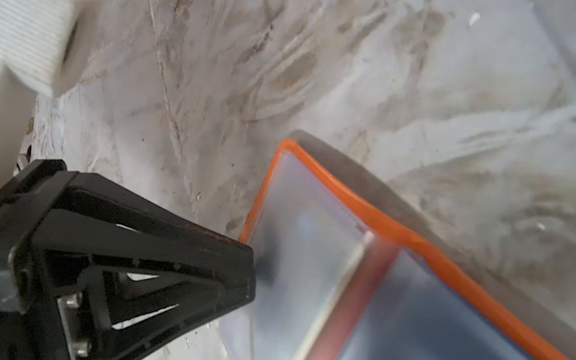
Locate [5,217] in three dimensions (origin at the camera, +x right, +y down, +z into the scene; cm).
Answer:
(-9.4, 1.2, 13.0)

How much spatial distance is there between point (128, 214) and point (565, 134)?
14.3 cm

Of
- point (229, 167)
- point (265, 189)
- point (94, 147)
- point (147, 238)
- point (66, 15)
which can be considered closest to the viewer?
point (66, 15)

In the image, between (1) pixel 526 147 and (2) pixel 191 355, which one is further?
(2) pixel 191 355

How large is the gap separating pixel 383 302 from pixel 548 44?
0.080 meters

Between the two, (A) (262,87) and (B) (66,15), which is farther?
(A) (262,87)

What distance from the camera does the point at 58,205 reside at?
0.149 metres

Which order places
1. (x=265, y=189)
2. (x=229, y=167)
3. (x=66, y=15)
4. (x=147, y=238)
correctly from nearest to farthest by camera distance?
(x=66, y=15), (x=147, y=238), (x=265, y=189), (x=229, y=167)

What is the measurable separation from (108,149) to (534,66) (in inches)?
11.87

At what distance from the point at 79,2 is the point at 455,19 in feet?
0.364

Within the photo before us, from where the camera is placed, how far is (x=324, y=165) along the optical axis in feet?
0.554

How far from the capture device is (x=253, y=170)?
200mm

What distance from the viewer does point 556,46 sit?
0.384 feet

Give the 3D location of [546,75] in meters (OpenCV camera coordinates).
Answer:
(0.066, -0.024, 0.118)

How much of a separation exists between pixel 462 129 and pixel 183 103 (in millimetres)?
168

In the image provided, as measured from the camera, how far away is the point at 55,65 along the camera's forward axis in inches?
4.65

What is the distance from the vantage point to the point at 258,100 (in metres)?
0.200

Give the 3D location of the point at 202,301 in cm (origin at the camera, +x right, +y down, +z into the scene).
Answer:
(-3.5, 4.6, 16.0)

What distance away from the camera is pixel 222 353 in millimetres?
208

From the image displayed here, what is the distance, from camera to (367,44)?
0.522 feet

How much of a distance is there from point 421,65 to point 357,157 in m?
0.035

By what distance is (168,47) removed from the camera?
267 mm

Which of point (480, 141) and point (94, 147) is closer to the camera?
point (480, 141)
